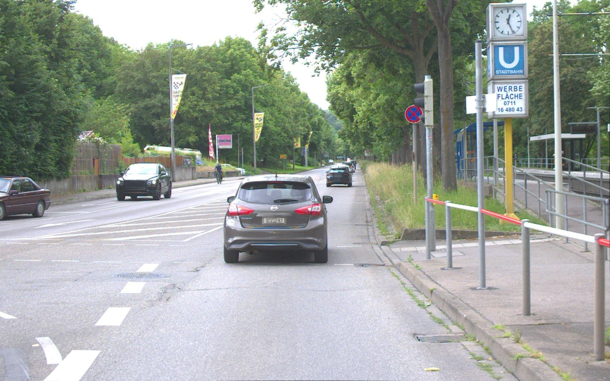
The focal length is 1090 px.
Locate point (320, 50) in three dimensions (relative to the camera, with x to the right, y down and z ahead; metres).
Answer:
(0.58, -4.59, 36.91)

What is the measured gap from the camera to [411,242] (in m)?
22.2

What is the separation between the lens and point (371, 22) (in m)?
35.0

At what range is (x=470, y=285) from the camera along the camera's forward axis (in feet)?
45.6

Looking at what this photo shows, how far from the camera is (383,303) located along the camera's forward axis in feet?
43.9

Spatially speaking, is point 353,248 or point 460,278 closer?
point 460,278

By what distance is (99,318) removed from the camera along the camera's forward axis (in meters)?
11.6

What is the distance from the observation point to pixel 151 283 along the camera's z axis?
15.6 m

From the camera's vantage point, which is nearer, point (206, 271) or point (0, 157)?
point (206, 271)

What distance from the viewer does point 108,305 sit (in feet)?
41.6

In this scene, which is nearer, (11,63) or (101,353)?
(101,353)

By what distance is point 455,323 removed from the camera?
452 inches

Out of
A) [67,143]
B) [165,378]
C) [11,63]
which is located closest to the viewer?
[165,378]

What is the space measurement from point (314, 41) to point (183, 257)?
60.4ft

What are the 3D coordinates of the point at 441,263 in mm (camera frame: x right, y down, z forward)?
(2200, 1213, 17301)

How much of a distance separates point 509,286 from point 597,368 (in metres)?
5.75

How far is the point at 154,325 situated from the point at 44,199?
24950mm

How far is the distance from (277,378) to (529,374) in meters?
1.88

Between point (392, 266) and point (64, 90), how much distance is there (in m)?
33.4

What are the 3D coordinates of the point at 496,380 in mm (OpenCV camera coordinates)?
(1467, 1458, 8257)

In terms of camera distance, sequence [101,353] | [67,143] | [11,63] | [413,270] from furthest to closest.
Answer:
[67,143]
[11,63]
[413,270]
[101,353]

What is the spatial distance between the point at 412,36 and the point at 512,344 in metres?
28.1

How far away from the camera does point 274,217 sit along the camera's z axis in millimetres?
17401
